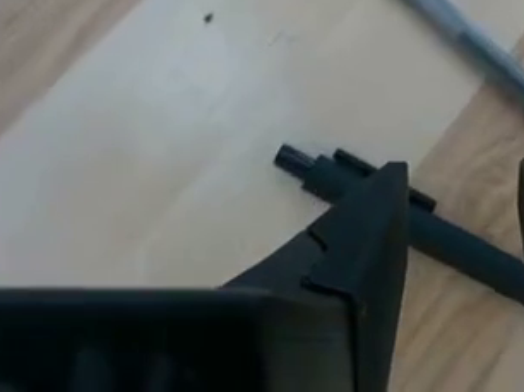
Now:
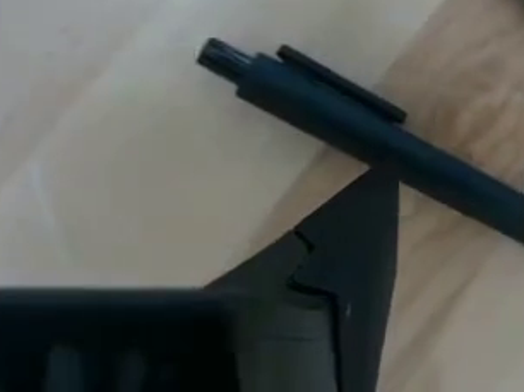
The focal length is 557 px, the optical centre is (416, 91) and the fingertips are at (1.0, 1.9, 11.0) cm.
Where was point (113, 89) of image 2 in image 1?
[207, 188]
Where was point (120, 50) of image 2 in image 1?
[214, 156]
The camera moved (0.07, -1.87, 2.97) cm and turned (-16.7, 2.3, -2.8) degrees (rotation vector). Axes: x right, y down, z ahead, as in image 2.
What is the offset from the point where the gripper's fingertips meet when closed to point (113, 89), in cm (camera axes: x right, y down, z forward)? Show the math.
Match in image 1: (207, 188)
Lens distortion: small
With the camera's turn undone = (207, 188) rotated by (16.7, -2.3, 2.8) degrees = (182, 14)
Parallax in y = 14 - 89 = -75 px
Pixels from centre = 14 - 91 = -77 px
Depth = (focal length * move down - pixels from centre * move ahead) / parallax = (557 * (-1.87) - (-77) * 2.97) / (-75) = (-1041.59 - (-228.69)) / (-75) = -812.9 / (-75) = 10.8 cm
Right of the camera = (x - centre x) * depth / focal length = (113 - 416) * 10.8 / 557 = -5.9 cm
Down from the camera = (y - centre y) * depth / focal length = (89 - 91) * 10.8 / 557 = 0.0 cm
Offset = (right, down, depth) - fingertips = (-5.9, 0.0, 10.8) - (1.0, 1.9, 11.0) = (-6.9, -1.9, -0.2) cm
Between the fingers? no
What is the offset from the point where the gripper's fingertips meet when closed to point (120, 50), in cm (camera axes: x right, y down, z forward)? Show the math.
Match in image 1: (214, 156)
Lens distortion: small
With the camera's turn undone = (214, 156) rotated by (16.7, -2.3, 2.8) degrees = (187, -19)
Parallax in y = -19 - 50 = -69 px
Pixels from centre = -19 - 91 = -110 px
Depth = (focal length * move down - pixels from centre * move ahead) / parallax = (557 * (-1.87) - (-110) * 2.97) / (-69) = (-1041.59 - (-326.7)) / (-69) = -714.89 / (-69) = 10.4 cm
Right of the camera = (x - centre x) * depth / focal length = (120 - 416) * 10.4 / 557 = -5.5 cm
Down from the camera = (y - centre y) * depth / focal length = (50 - 91) * 10.4 / 557 = -0.8 cm
Offset = (right, down, depth) - fingertips = (-5.5, -0.8, 10.4) - (1.0, 1.9, 11.0) = (-6.5, -2.7, -0.6) cm
Between the fingers? no
